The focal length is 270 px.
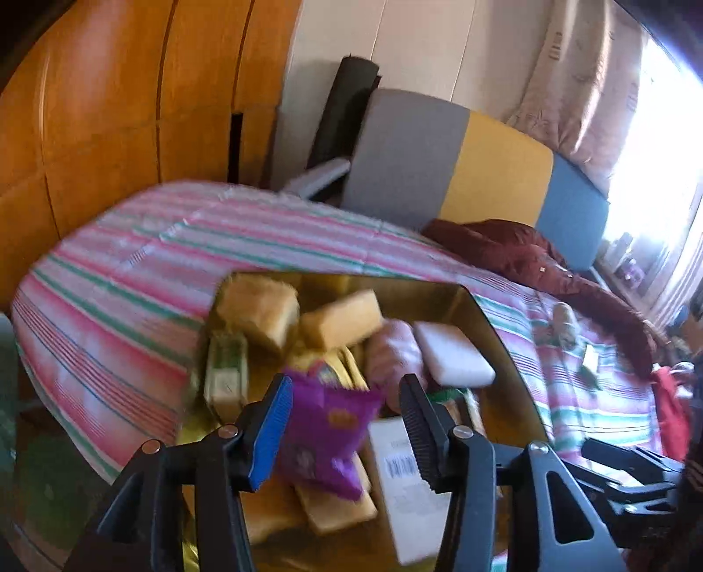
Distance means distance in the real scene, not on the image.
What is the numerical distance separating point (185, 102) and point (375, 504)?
3.323ft

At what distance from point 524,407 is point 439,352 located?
0.10 meters

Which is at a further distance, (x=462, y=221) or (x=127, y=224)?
(x=462, y=221)

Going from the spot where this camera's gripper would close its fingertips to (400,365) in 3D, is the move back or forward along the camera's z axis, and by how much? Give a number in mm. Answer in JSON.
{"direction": "forward", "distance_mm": 85}

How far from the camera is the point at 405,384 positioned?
10.6cm

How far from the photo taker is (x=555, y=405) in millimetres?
258

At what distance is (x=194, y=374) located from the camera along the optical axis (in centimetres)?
16.8

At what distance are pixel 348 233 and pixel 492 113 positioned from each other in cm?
105.1

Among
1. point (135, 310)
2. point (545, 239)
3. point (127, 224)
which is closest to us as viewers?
point (135, 310)

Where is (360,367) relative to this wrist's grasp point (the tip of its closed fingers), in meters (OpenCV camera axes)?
(0.013, 0.019, 0.111)

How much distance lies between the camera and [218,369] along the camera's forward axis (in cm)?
18.7

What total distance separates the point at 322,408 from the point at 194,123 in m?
0.98

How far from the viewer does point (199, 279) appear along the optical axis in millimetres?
305

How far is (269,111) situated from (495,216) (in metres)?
1.10

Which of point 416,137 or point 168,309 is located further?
point 416,137

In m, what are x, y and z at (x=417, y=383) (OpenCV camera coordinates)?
(0.029, 0.030, 0.102)

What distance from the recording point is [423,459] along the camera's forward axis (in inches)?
2.98

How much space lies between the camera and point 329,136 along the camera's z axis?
0.94 metres

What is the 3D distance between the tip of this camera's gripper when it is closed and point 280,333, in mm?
88

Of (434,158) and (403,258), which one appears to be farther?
(434,158)

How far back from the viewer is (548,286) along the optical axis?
17.24 inches

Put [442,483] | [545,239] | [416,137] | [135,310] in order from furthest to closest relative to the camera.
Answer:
1. [416,137]
2. [545,239]
3. [135,310]
4. [442,483]

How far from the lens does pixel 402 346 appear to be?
229 millimetres

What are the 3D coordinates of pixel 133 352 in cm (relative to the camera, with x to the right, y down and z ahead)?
(-21.4, 4.5, 20.9)

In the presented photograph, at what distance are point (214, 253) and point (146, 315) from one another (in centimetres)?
13.8

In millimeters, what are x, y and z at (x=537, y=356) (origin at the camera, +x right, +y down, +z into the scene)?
(285, 72, 323)

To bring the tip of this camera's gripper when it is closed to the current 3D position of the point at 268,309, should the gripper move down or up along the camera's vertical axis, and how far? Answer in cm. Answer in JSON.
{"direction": "up", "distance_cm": 3.4}
